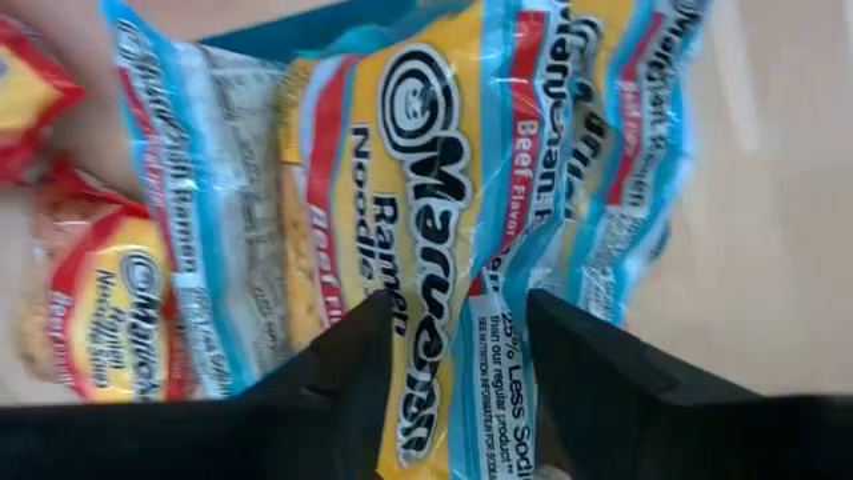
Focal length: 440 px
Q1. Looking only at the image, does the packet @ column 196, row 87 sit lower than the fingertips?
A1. no

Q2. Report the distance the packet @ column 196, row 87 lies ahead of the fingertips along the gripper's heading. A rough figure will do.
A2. 4 cm

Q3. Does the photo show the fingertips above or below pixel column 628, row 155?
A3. below

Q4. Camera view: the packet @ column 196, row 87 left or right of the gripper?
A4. left

